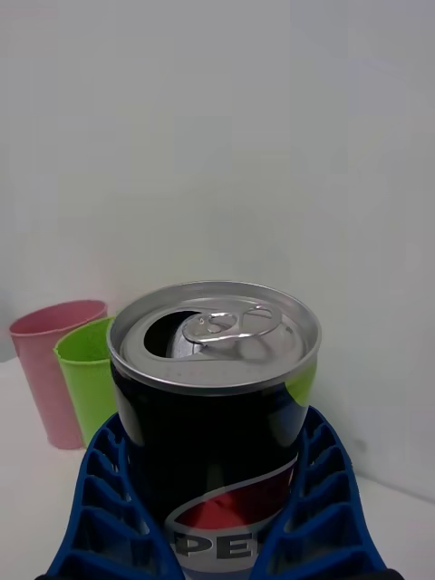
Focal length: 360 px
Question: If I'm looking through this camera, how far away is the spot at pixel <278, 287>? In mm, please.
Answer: It's 474 mm away.

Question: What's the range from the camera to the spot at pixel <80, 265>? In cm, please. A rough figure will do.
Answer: The depth is 76 cm.

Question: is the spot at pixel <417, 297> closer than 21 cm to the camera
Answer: No

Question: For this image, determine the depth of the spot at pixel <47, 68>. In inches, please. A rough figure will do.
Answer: Somewhere near 25 in.

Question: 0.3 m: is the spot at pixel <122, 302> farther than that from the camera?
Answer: Yes

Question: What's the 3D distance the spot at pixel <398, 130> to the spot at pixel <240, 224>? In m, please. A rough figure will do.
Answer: That's roughly 0.21 m.

